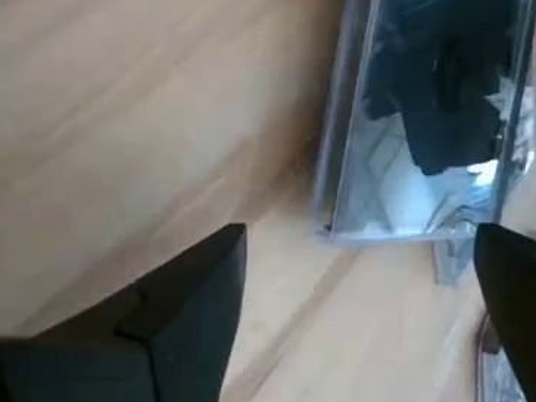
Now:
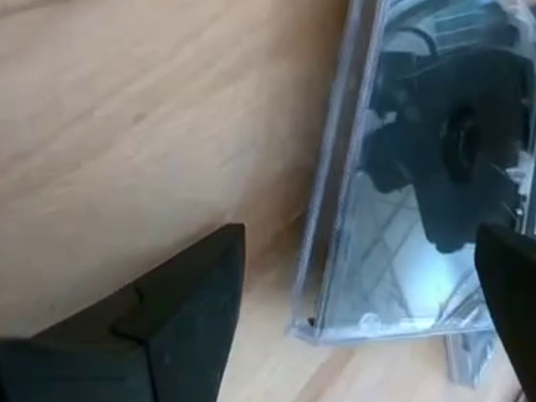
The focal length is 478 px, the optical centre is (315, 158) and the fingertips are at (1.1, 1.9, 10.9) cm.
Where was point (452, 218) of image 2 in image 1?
[437, 143]
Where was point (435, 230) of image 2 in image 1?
[420, 154]
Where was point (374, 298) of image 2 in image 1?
[370, 213]
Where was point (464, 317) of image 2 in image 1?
[449, 228]
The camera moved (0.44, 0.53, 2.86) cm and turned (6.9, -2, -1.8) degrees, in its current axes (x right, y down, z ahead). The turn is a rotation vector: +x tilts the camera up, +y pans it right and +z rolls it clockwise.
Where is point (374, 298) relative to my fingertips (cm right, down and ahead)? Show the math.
Same point in image 1: (370, 213)
Lens distortion: too large to triangulate
Estimated depth ≈ 13.1 cm
Right of the camera = (x − centre x) × depth ÷ focal length = (374 − 315) × 13.1 ÷ 478 = 1.6 cm
Down from the camera = (y − centre y) × depth ÷ focal length = (298 − 158) × 13.1 ÷ 478 = 3.8 cm
Offset = (right, down, depth) − fingertips = (1.6, 3.8, 13.1) − (1.1, 1.9, 10.9) = (0.5, 1.9, 2.2) cm
Is that point where the fingertips would close? no
